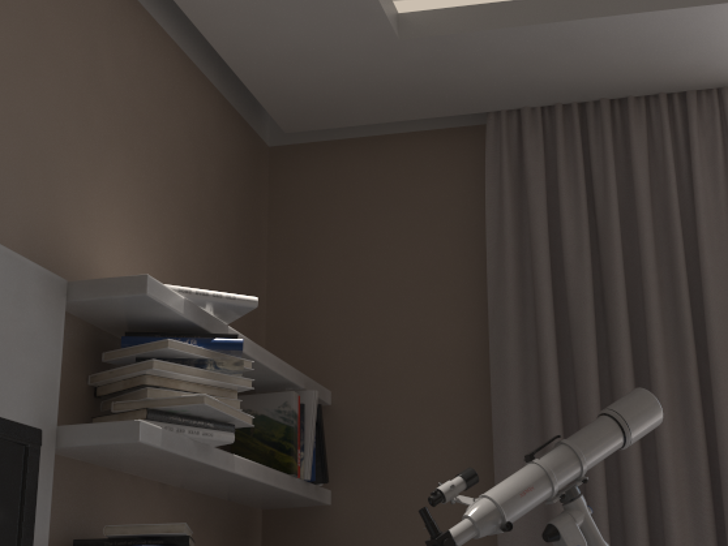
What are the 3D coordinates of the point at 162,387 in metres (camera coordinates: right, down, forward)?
(-0.46, 0.27, 2.76)

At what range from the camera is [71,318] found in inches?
110

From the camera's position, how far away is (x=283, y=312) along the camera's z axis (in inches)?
158

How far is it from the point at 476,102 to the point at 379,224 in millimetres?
544

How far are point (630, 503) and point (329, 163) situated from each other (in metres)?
1.62

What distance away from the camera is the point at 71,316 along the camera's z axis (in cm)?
279

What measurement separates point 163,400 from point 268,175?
1583 millimetres

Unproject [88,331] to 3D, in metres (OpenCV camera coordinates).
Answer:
(-0.64, 0.14, 2.86)

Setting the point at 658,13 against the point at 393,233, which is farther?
the point at 393,233

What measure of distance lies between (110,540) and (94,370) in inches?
16.8

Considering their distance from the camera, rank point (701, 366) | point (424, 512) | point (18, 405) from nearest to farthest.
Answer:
1. point (18, 405)
2. point (424, 512)
3. point (701, 366)

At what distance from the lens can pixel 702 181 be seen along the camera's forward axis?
3600mm

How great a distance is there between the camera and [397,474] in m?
3.73

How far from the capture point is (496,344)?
3.67m

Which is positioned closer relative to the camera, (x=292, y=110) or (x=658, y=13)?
(x=658, y=13)

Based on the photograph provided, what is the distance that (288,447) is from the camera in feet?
11.3

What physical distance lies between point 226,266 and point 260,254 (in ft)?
1.03

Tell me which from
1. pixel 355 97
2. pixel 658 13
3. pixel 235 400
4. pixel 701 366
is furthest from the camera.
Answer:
pixel 355 97

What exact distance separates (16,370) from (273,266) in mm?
1658

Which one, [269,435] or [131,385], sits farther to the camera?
[269,435]

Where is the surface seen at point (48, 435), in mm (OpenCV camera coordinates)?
(-656, 345, 2563)

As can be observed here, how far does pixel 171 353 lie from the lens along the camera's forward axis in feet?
9.08

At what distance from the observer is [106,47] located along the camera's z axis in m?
3.09
